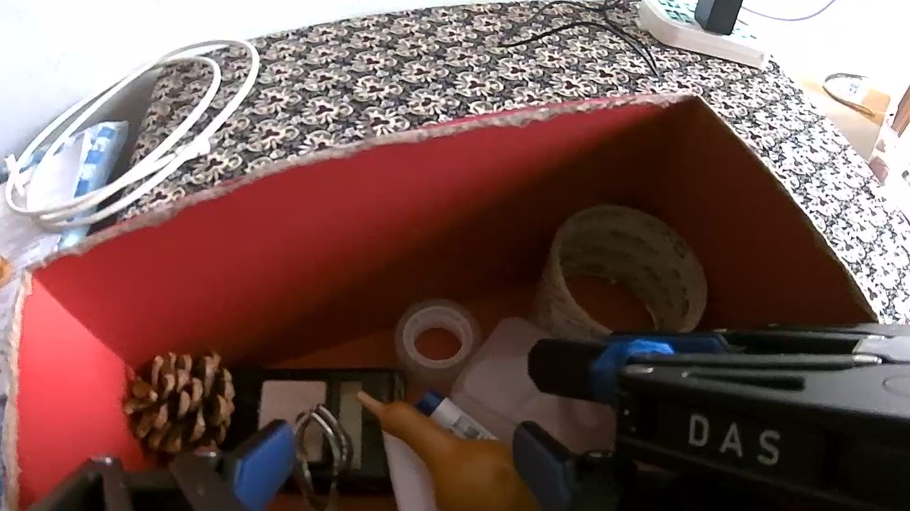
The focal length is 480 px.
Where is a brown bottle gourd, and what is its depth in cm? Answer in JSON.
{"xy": [481, 495], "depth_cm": 16.7}
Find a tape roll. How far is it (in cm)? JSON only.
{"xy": [620, 244], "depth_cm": 24.6}
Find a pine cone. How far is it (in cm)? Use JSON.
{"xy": [179, 406], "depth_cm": 18.5}
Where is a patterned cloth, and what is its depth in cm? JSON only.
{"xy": [342, 82], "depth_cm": 39.6}
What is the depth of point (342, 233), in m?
0.187
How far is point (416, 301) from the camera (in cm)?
24.6
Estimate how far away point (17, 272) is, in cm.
30.6
